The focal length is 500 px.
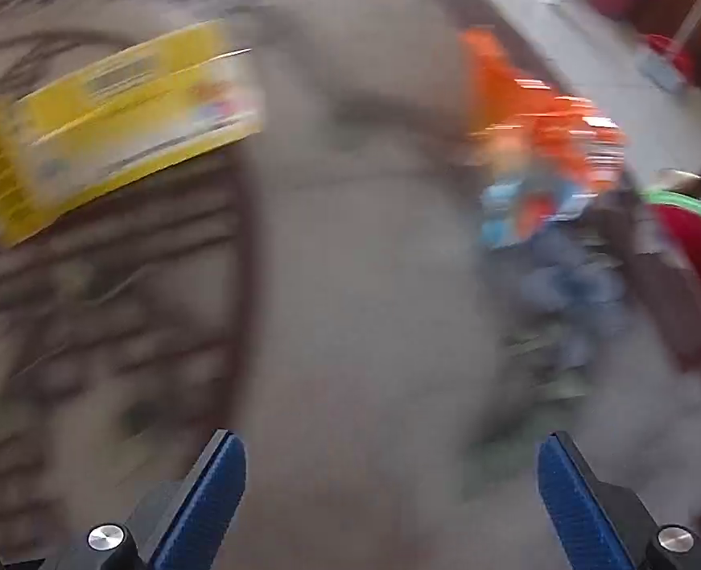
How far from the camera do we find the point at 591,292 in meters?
0.240

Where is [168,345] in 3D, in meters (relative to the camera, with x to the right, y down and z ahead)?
(-0.079, 0.025, 0.204)

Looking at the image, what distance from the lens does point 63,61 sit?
11.06 inches

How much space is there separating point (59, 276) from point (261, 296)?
0.341 ft

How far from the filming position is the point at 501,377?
8.42 inches

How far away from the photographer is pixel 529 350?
0.221m

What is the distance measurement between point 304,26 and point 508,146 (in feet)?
0.599

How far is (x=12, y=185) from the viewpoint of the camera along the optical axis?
195 mm

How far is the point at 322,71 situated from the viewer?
11.50 inches

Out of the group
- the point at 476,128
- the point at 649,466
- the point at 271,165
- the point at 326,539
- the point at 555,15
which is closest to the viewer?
the point at 326,539

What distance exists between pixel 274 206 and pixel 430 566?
17.9 cm

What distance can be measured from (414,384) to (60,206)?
0.194 m

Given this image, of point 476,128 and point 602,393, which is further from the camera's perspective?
point 476,128

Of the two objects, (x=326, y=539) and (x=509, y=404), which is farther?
(x=509, y=404)

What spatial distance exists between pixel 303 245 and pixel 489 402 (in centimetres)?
11.2

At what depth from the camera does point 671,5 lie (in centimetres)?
162.0

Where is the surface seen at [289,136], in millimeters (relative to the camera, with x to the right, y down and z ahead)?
(-34, -82, 263)

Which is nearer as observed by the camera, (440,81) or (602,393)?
(602,393)

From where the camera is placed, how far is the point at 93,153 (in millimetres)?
211

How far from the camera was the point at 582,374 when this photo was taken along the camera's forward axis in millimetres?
218

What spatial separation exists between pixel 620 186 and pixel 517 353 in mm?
148

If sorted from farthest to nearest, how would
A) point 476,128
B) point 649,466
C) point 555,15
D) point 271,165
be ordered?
point 555,15 → point 476,128 → point 271,165 → point 649,466

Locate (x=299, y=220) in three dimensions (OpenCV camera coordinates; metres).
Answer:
(-0.025, -0.031, 0.239)
